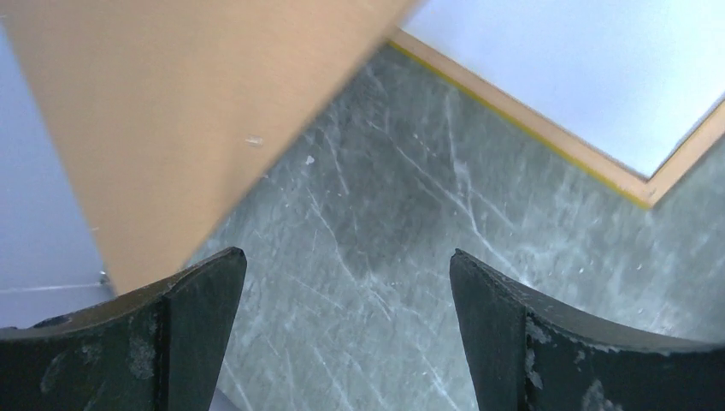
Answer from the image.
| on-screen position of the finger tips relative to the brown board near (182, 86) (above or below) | below |
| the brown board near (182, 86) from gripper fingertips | 10.4 centimeters |
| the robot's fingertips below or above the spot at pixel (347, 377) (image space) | above |
